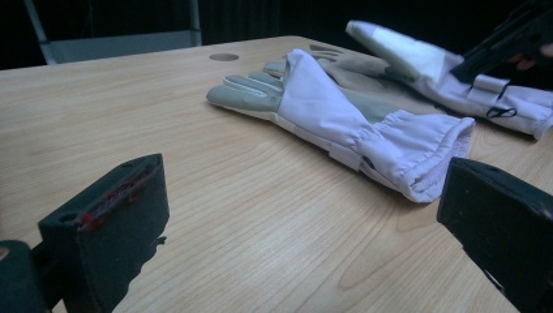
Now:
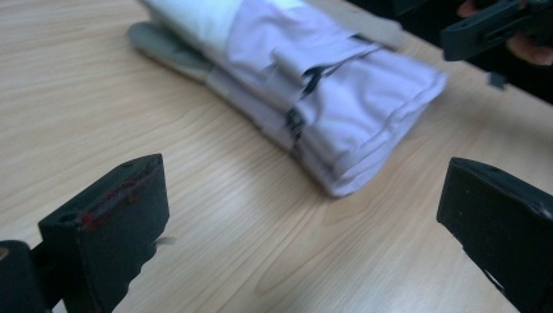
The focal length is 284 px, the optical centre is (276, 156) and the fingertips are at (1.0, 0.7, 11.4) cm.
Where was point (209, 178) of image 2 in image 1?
[282, 193]
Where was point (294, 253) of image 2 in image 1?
[372, 255]
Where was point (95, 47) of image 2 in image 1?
[181, 104]
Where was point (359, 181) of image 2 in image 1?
[432, 193]
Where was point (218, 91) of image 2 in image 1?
[285, 127]
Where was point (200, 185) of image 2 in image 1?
[275, 198]
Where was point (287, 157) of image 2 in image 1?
[354, 175]
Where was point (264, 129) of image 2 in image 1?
[330, 153]
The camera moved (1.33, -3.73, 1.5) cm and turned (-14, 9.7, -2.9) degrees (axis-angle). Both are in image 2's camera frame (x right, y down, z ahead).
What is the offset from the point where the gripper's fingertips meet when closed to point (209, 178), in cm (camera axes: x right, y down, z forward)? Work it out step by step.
In image 1: (282, 193)
Lens distortion: small
Corrected for the turn = (282, 193) rotated by (14, -9.7, 2.9) degrees = (233, 122)
Disparity in y = 122 - 178 = -56 px
Pixels from centre = 122 - 156 = -34 px
Depth = (focal length * move down - pixels from centre * move ahead) / disparity = (284 * (-3.73) - (-34) * 1.5) / (-56) = (-1059.32 - (-51)) / (-56) = -1008.32 / (-56) = 18.0 cm
Right of the camera = (x - centre x) * depth / focal length = (209 - 276) * 18.0 / 284 = -4.2 cm
Down from the camera = (y - centre y) * depth / focal length = (178 - 156) * 18.0 / 284 = 1.4 cm
Offset = (right, down, depth) - fingertips = (-4.2, 1.4, 18.0) - (1.0, 0.7, 11.4) = (-5.2, 0.7, 6.6) cm
Between the fingers? no
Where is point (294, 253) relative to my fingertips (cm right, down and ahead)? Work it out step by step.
In image 1: (372, 255)
Lens distortion: small
Corrected for the turn = (372, 255) rotated by (14, -9.7, 2.9) degrees = (314, 183)
Disparity in y = 183 - 253 = -70 px
Pixels from centre = 183 - 156 = 27 px
Depth = (focal length * move down - pixels from centre * move ahead) / disparity = (284 * (-3.73) - 27 * 1.5) / (-70) = (-1059.32 - 40.5) / (-70) = -1099.82 / (-70) = 15.7 cm
Right of the camera = (x - centre x) * depth / focal length = (294 - 276) * 15.7 / 284 = 1.0 cm
Down from the camera = (y - centre y) * depth / focal length = (253 - 156) * 15.7 / 284 = 5.4 cm
Offset = (right, down, depth) - fingertips = (1.0, 5.4, 15.7) - (1.0, 0.7, 11.4) = (0.0, 4.7, 4.3) cm
Between the fingers? no
